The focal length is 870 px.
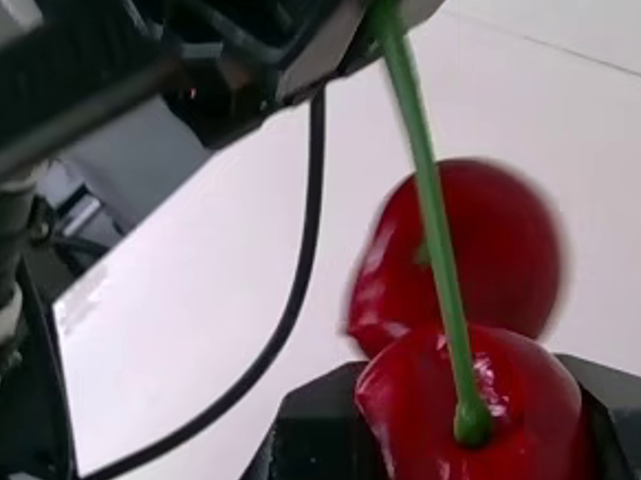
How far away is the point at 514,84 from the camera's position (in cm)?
50.6

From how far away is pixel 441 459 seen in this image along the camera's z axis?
0.229 feet

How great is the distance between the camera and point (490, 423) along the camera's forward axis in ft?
0.233

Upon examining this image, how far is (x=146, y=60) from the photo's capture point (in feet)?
0.393

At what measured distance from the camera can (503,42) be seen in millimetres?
545

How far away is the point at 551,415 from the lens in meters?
0.072

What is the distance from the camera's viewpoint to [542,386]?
2.93 inches

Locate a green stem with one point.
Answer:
(426, 166)

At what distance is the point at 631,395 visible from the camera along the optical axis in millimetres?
76
